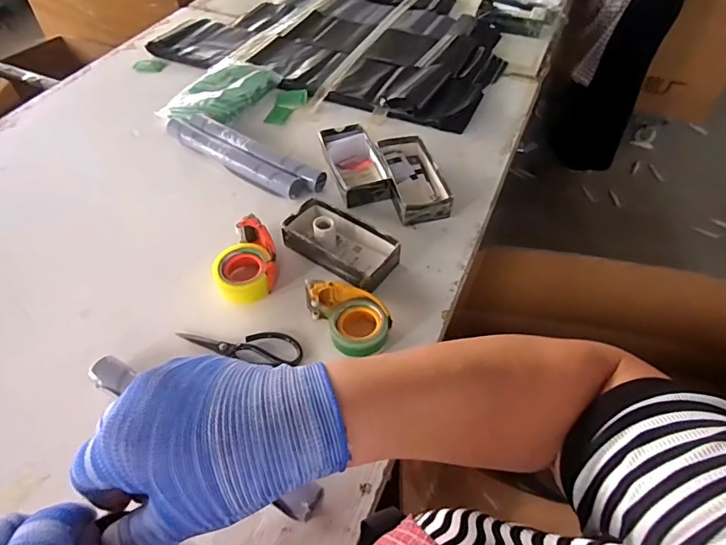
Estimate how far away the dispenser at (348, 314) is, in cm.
79.1
